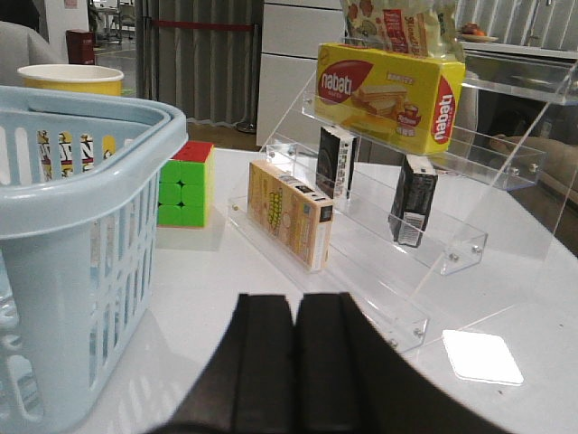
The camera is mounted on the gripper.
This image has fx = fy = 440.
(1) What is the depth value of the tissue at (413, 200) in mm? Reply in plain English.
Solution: It's roughly 399mm from the lens.
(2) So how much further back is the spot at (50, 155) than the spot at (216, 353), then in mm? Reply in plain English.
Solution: Estimated 303mm.
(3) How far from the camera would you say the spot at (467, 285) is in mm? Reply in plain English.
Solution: Close to 512mm.
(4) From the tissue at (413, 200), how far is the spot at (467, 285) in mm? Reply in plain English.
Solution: Around 176mm, point to point.
